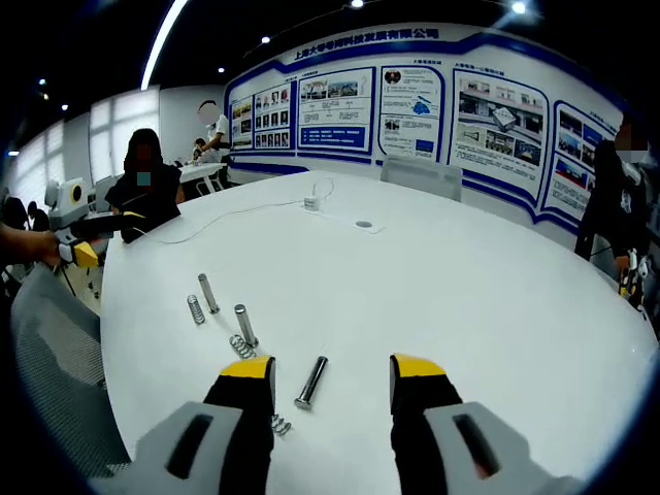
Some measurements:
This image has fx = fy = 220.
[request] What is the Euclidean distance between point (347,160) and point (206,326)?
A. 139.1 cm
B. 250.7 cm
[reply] B. 250.7 cm
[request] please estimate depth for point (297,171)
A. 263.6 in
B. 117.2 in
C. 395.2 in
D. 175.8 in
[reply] B. 117.2 in
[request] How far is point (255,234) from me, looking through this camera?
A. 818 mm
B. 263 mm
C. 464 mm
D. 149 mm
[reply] C. 464 mm
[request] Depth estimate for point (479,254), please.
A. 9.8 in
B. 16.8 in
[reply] B. 16.8 in
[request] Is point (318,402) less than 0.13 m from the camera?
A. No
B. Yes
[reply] A. No
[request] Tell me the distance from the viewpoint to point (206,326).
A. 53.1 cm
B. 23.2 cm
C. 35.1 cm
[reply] B. 23.2 cm
